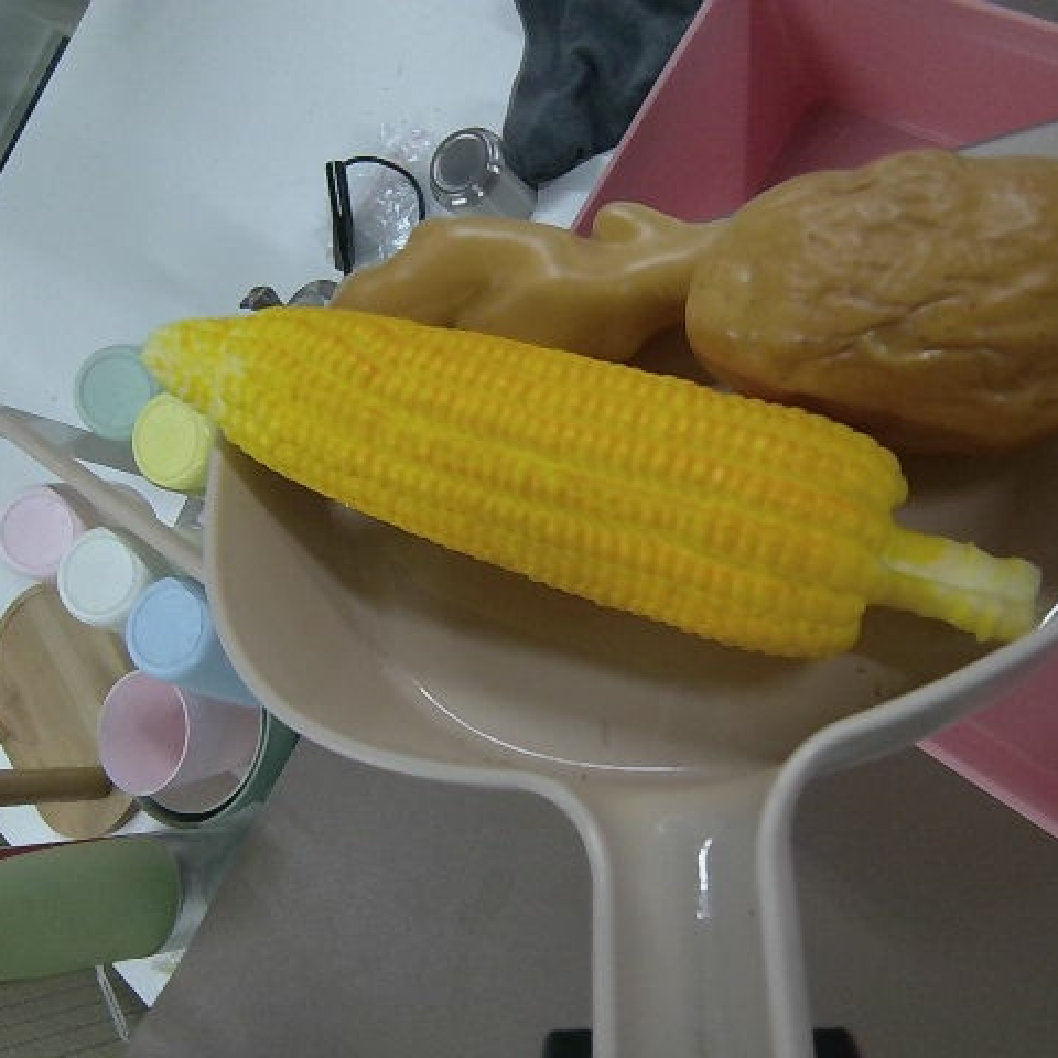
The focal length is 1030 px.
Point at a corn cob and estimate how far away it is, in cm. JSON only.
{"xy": [675, 501], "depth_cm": 17.0}
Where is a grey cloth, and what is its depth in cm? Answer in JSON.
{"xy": [596, 54], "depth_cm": 66.3}
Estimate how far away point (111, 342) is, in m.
0.83
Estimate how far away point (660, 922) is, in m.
0.14
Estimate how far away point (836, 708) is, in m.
0.20
